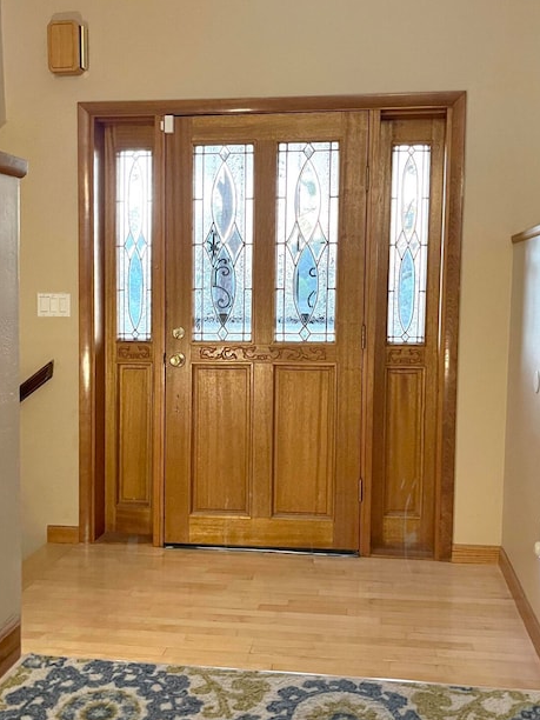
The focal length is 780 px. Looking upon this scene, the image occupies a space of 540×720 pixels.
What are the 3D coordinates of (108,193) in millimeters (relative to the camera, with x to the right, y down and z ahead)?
(-794, -820, 3868)

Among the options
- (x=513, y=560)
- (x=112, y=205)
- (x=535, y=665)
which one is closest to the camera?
(x=535, y=665)

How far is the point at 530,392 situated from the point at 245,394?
1.35 m

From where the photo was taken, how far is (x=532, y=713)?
149 centimetres

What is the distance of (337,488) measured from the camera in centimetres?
374

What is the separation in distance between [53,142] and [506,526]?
9.07 ft

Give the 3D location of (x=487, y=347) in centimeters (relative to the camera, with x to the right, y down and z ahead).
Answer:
(100, -6, 358)

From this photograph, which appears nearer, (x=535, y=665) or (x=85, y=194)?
(x=535, y=665)

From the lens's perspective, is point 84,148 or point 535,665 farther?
point 84,148

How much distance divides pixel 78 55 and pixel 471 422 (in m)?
2.49

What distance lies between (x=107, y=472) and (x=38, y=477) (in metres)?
0.34

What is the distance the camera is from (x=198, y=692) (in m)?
1.57

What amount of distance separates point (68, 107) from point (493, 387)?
2.39m

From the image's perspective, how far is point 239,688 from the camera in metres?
1.59

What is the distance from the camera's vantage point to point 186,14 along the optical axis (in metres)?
3.63

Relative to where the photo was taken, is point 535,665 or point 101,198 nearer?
point 535,665

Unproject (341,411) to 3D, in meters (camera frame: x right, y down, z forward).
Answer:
(0.34, 0.24, 3.71)

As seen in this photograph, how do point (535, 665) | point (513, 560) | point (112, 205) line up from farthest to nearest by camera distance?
point (112, 205) > point (513, 560) > point (535, 665)

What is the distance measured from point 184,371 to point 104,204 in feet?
3.01

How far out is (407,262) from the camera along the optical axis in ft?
12.2

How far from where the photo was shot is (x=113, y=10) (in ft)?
12.0

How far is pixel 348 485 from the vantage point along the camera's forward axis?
373 centimetres

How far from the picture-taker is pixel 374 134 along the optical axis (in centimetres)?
360
